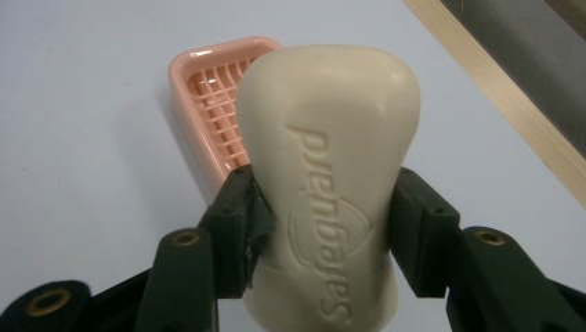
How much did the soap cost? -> Can't tell from the photo.
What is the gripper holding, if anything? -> A bar of Safeguard soap.
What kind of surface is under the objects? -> A plain, pale flat surface.
Let me know the depth of the surface at <24, 15>. Reply in plain English. -> About 21.6 centimeters.
Find the depth of the soap dish at pixel <208, 97>. Reply in plain English. -> Estimated at 20.8 centimeters.
what is distance of the surface at <136, 179> to the camera
Reply in plain English. -> It's about 18.8 centimeters away.
